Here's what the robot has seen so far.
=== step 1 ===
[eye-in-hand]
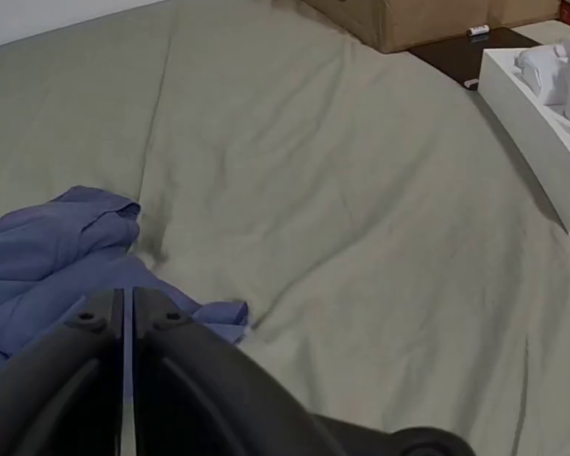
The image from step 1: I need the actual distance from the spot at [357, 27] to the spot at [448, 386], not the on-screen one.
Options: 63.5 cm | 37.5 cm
63.5 cm

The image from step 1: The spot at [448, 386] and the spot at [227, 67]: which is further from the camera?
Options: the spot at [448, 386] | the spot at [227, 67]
the spot at [227, 67]

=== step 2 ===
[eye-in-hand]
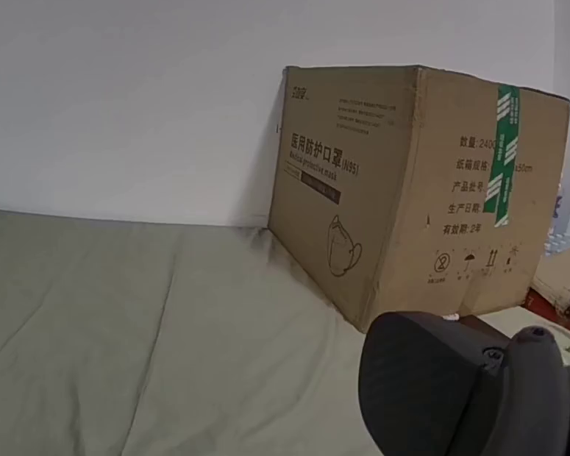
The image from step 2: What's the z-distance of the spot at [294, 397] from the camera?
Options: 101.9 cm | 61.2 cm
61.2 cm

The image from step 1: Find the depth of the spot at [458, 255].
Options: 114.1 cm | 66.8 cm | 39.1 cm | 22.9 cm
39.1 cm

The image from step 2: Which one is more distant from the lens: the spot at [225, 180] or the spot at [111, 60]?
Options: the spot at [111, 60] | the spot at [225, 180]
the spot at [225, 180]

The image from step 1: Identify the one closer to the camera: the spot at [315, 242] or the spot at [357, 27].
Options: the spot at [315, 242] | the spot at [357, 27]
the spot at [315, 242]

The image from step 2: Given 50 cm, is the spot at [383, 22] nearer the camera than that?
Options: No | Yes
No

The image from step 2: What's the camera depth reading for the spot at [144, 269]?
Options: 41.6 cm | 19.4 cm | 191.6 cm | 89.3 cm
89.3 cm

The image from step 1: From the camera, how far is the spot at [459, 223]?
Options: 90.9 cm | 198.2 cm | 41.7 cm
41.7 cm

